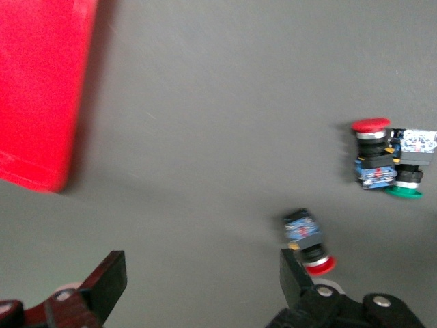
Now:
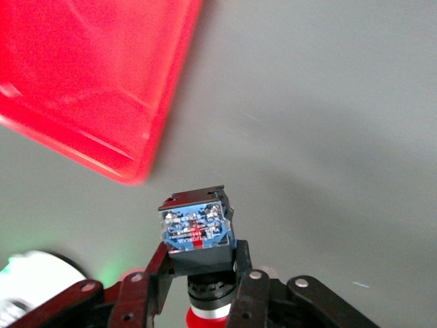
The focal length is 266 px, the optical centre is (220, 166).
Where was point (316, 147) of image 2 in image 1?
[212, 136]
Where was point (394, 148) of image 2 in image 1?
[272, 126]
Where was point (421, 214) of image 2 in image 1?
[313, 182]
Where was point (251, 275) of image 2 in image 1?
on the gripper
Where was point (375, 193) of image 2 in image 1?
[270, 170]
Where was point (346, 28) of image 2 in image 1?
[210, 39]
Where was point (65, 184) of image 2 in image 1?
out of view
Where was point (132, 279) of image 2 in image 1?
on the gripper
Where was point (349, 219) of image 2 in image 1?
[258, 200]
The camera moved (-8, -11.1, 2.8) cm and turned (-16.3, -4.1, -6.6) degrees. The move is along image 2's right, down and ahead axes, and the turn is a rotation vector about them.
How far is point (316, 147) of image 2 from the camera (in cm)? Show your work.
In image 1: (212, 136)
Lens distortion: small
Without the rotation = (212, 136) rotated by (16.3, 4.1, 6.6) degrees = (240, 55)
Disparity in y = 55 − 147 = -92 px
Pixels from centre = 55 − 166 = -111 px
Depth = (focal length × move down − pixels from centre × move ahead) / disparity = (266 × (-11.1) − (-111) × 2.8) / (-92) = (-2952.6 − (-310.8)) / (-92) = -2641.8 / (-92) = 28.7 cm
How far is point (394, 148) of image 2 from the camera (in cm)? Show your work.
In image 1: (272, 126)
Lens distortion: small
Without the rotation = (272, 126) rotated by (16.3, 4.1, 6.6) degrees = (307, 50)
Disparity in y = 50 − 148 = -98 px
Pixels from centre = 50 − 166 = -116 px
Depth = (focal length × move down − pixels from centre × move ahead) / disparity = (266 × (-11.1) − (-116) × 2.8) / (-98) = (-2952.6 − (-324.8)) / (-98) = -2627.8 / (-98) = 26.8 cm
